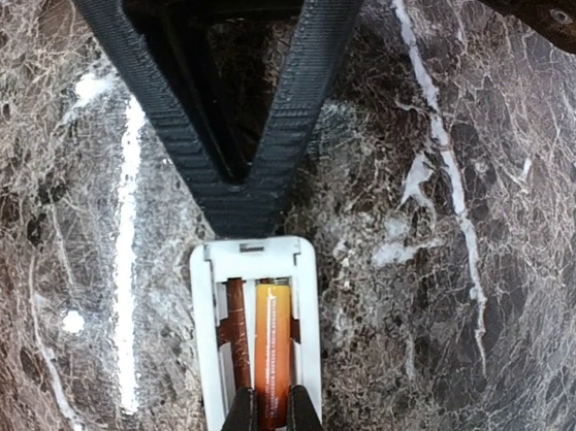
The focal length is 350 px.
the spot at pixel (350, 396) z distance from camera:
12 cm
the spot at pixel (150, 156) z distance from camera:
11 cm
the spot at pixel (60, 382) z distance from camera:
11 cm
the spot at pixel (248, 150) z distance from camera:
12 cm
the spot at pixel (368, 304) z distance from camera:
12 cm
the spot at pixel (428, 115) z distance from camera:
12 cm
